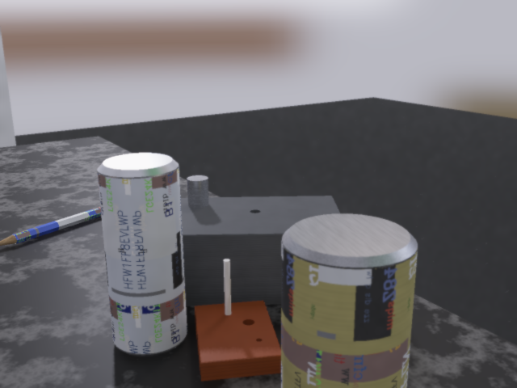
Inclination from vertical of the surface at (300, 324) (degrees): 0
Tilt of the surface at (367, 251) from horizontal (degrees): 0
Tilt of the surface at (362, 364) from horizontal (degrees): 90
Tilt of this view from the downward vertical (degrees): 73
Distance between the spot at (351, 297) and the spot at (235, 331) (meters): 0.139
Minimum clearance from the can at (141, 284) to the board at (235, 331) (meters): 0.007
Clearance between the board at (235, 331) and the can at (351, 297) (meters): 0.009
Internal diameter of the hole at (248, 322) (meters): 0.009
